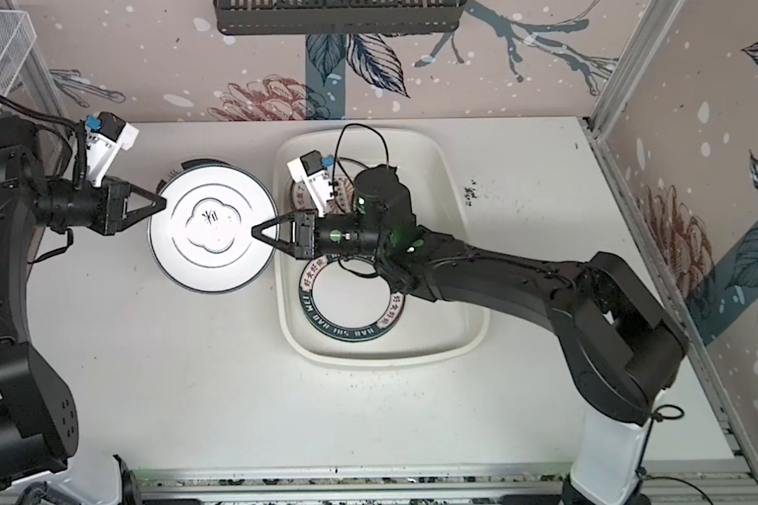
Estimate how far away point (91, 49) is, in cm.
112.3
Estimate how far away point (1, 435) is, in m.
0.449
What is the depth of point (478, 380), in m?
0.878
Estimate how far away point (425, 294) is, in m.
0.679
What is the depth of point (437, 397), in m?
0.866
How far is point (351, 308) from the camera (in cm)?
93.9
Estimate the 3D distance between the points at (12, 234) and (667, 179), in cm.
110.4
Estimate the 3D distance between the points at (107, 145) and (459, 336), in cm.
62.4
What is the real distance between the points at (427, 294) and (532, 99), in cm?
71.6
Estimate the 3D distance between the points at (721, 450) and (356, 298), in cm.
57.2
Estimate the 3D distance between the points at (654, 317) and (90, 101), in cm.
110.5
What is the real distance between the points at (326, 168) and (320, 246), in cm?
10.7
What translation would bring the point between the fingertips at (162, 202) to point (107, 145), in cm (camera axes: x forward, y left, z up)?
-6.8, 5.3, 7.4
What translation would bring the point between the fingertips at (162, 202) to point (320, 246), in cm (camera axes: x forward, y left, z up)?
-1.3, -21.6, -5.9
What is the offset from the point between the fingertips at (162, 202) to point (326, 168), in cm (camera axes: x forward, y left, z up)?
0.7, -22.4, 4.6
